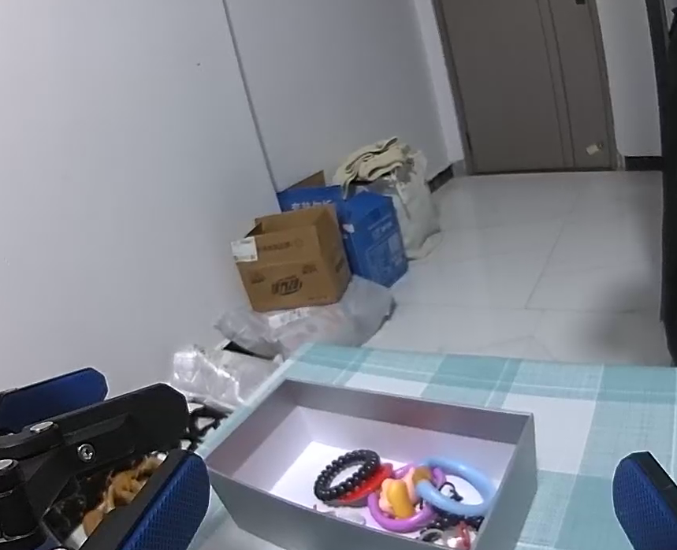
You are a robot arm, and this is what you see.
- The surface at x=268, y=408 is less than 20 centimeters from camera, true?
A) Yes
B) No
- B
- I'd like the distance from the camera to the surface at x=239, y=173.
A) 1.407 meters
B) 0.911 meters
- A
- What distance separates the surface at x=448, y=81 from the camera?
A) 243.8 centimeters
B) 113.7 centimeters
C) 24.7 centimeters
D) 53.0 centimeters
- A
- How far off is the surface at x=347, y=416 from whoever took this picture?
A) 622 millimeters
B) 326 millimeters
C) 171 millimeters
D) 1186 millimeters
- B
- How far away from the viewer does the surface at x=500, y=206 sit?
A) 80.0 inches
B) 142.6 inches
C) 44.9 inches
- A
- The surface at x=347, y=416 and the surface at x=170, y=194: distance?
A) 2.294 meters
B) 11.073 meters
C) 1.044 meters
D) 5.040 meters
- C
